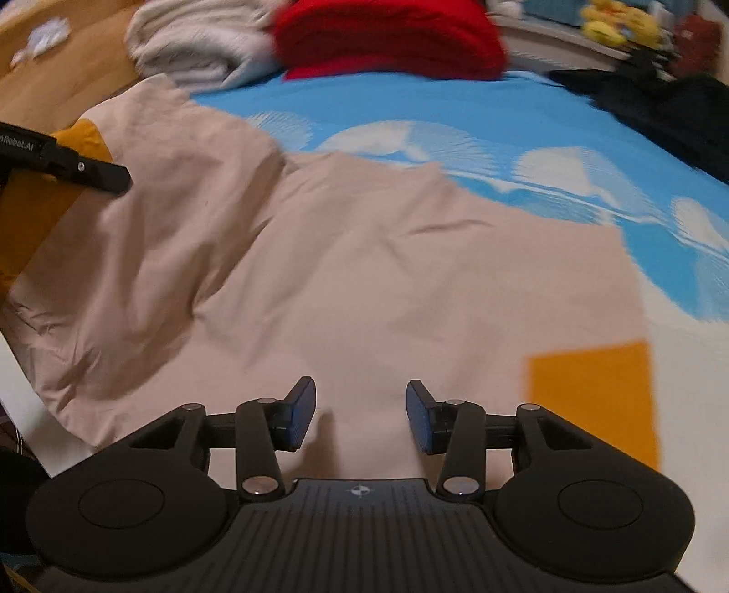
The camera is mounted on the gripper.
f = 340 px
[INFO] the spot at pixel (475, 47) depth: 0.585 m.
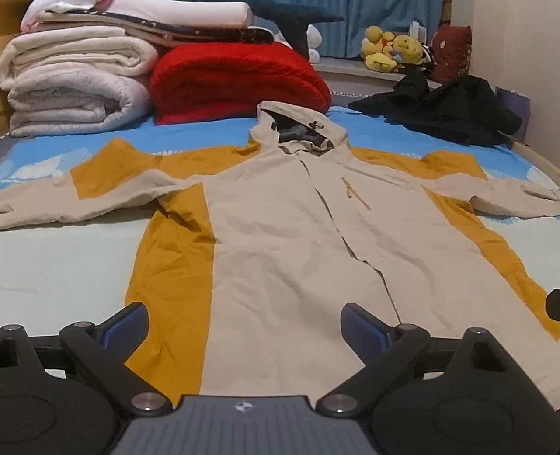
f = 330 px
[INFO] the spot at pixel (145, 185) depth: 0.553 m.
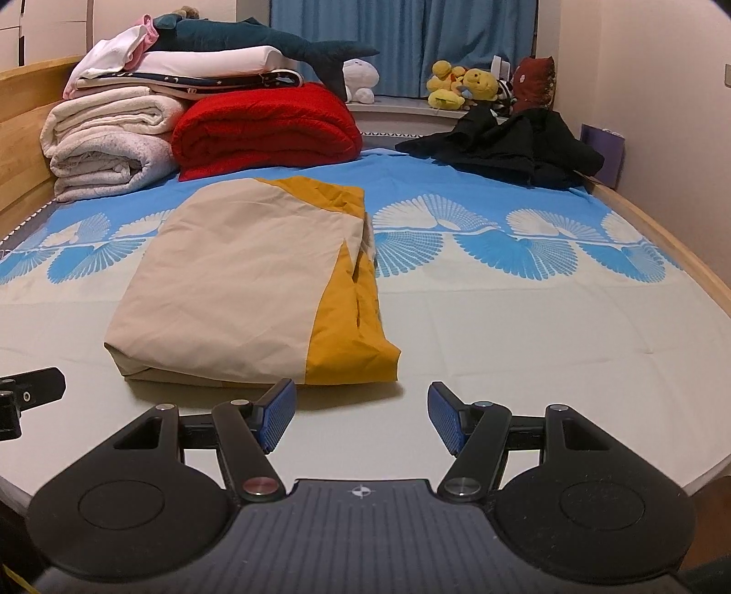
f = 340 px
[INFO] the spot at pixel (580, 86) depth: 1.147 m.
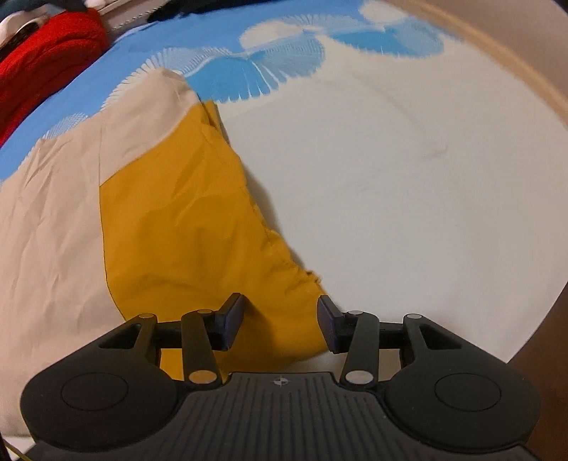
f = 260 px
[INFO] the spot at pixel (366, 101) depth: 0.285 m.
